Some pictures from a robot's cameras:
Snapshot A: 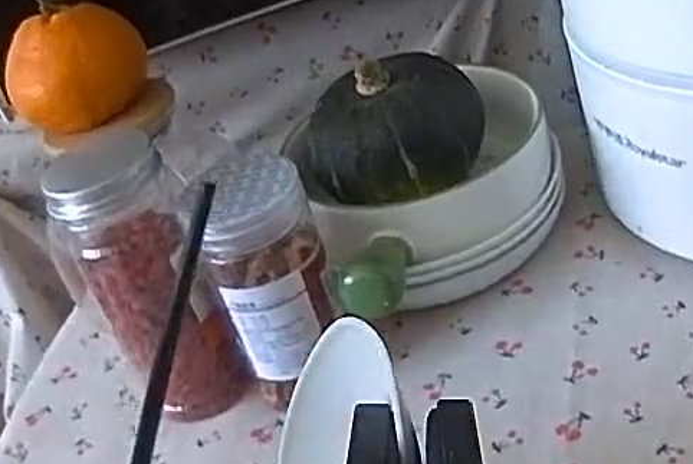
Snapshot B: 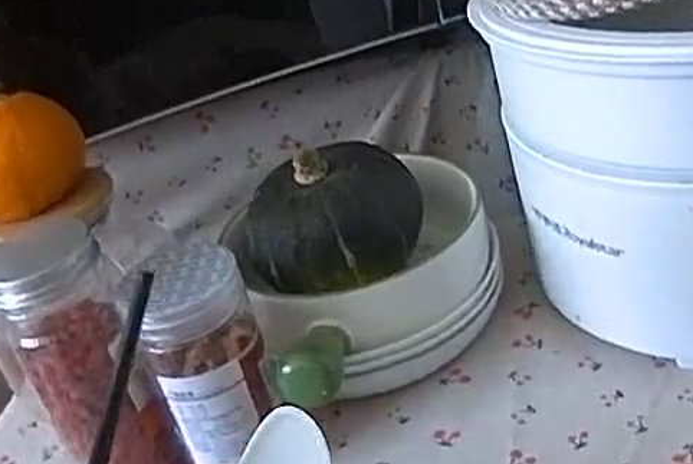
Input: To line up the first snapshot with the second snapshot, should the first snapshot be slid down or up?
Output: down
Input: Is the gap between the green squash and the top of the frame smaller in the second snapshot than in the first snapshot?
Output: no
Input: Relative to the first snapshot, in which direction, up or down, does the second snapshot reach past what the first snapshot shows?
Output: up
